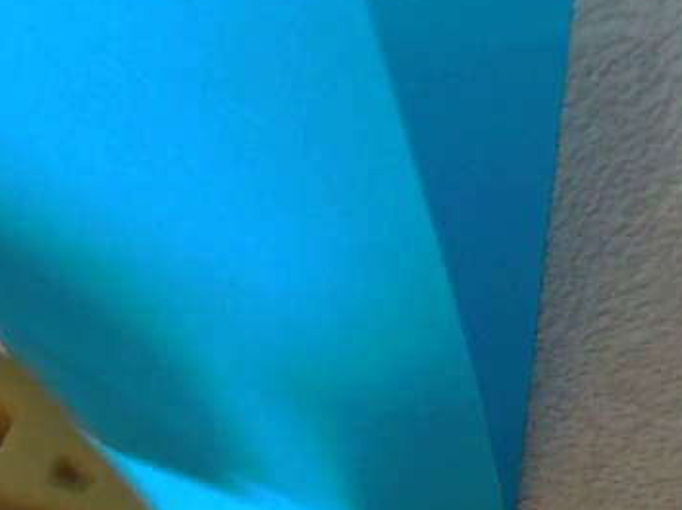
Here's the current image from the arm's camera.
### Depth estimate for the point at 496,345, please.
about 63 mm

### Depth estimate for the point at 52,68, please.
about 89 mm

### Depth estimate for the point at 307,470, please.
about 88 mm

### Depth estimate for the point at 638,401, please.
about 55 mm

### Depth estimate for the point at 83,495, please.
about 86 mm

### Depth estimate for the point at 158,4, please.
about 75 mm

